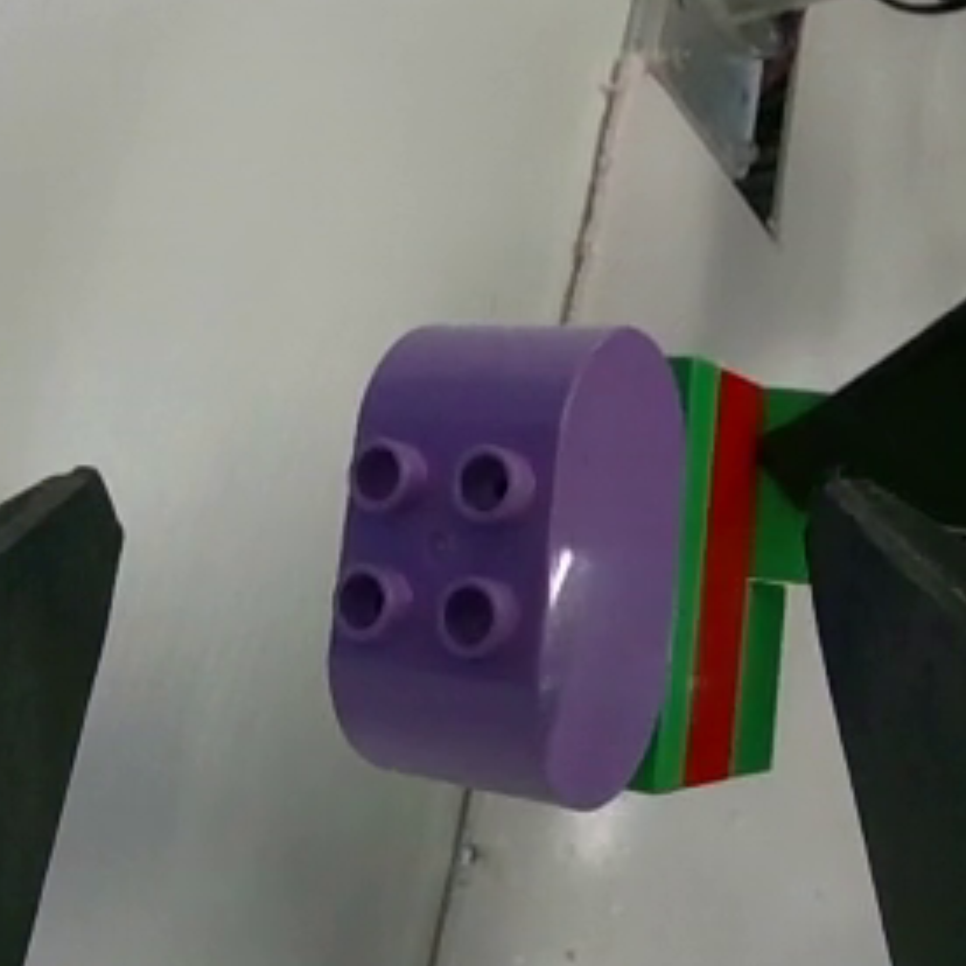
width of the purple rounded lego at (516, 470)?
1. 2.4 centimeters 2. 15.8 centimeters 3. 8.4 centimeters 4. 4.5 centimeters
4
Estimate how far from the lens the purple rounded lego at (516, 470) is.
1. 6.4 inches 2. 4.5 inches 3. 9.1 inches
1
